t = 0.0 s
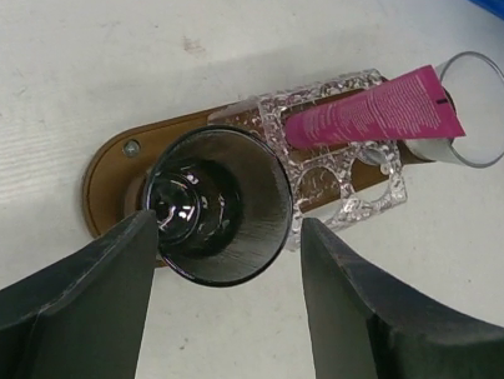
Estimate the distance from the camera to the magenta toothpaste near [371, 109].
I'd say 0.302 m.

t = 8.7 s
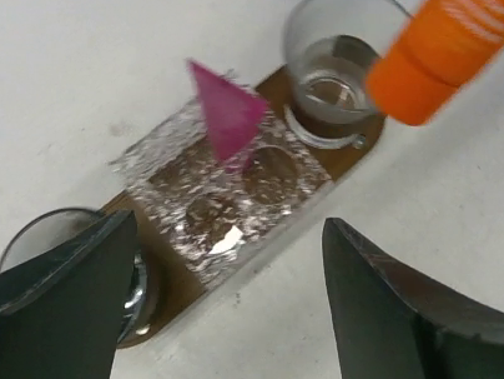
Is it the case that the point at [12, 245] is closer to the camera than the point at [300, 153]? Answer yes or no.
yes

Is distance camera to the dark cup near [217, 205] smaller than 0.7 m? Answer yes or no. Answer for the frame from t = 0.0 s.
yes

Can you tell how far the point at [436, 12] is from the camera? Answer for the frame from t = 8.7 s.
0.147 m or so.

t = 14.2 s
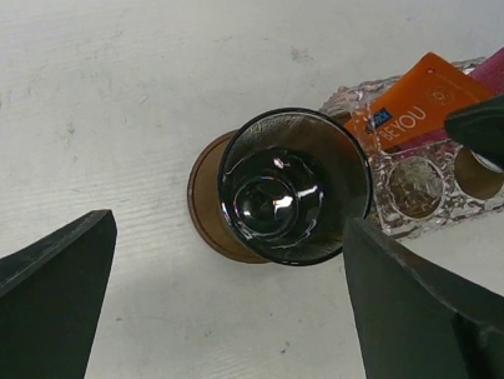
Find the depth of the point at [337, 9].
It's roughly 0.419 m from the lens.

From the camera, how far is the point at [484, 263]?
The depth is 0.414 m.

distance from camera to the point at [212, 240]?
The point at [212, 240] sits about 0.355 m away.

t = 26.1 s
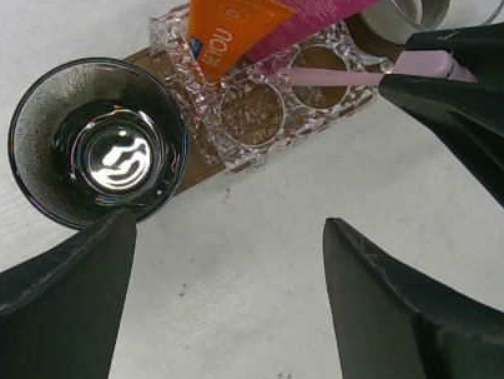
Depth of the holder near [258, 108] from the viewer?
Looks like 0.276 m.

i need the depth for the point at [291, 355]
0.392 m.

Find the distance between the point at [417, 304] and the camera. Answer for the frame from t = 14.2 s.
Looks like 0.087 m.

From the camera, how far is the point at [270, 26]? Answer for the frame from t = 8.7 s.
It's about 0.438 m away.

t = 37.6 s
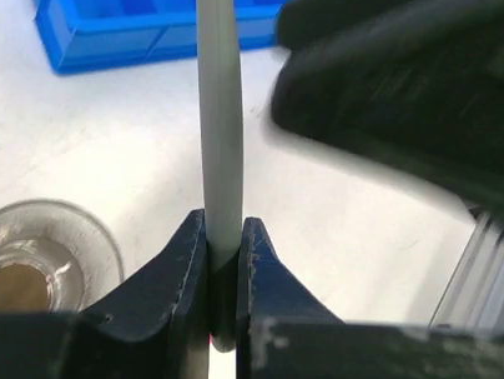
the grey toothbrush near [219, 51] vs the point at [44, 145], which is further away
The point at [44, 145], I'd say.

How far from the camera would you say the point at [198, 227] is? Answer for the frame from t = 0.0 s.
The point at [198, 227] sits about 0.309 m away.

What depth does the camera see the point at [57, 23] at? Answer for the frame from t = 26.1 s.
The camera is 0.350 m from the point at [57, 23].

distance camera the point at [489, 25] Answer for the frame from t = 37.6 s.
Somewhere near 0.071 m.

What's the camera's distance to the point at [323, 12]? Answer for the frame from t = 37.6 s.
That's 0.116 m.

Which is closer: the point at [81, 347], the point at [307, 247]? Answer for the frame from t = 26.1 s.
Should be the point at [81, 347].

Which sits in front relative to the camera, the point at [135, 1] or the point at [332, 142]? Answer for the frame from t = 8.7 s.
Closer: the point at [332, 142]

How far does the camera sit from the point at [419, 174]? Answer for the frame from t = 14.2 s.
It's about 0.300 m away.

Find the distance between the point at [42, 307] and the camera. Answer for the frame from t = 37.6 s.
Its depth is about 0.339 m.

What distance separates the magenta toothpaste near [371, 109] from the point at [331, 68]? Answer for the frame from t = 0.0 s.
The distance is about 0.166 m.

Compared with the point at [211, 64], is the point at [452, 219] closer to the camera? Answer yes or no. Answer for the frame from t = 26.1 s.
no

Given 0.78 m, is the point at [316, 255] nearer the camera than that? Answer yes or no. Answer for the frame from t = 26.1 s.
yes

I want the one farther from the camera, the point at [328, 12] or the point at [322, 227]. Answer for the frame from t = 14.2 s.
The farther one is the point at [328, 12].

